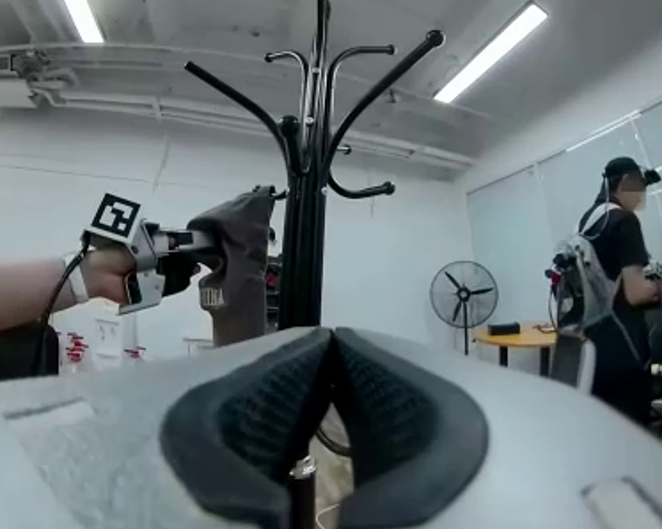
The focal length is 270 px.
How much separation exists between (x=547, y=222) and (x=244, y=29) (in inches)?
155.47

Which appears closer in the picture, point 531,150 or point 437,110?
point 531,150

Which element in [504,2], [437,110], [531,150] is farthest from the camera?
[437,110]

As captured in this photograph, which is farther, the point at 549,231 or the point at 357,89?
the point at 357,89

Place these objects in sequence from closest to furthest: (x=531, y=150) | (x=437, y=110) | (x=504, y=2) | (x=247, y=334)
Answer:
(x=247, y=334) < (x=504, y=2) < (x=531, y=150) < (x=437, y=110)

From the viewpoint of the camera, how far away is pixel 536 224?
2.469 m

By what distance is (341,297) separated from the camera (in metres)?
3.074

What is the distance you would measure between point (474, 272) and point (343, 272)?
5.464ft

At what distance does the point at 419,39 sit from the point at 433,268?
2.852m

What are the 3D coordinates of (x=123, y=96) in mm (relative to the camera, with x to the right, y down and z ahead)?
(-2126, -1540, 1923)

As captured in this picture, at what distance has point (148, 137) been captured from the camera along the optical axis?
248.2cm

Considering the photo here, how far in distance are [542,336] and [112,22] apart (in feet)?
16.788

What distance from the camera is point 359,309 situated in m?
3.126

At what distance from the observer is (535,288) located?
2.518 meters

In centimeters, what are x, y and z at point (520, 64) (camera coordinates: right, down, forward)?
(218.5, -210.3, 205.3)

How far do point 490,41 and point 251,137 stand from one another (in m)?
2.671

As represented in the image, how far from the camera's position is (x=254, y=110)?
0.324 m

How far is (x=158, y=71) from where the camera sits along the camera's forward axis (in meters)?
2.179

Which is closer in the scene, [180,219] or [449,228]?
[180,219]

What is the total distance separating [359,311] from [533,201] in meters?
2.315

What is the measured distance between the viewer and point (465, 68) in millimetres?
1642

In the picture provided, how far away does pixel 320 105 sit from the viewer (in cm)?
35.0

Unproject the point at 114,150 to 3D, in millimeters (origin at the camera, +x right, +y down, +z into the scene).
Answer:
(-2492, -1152, 2362)
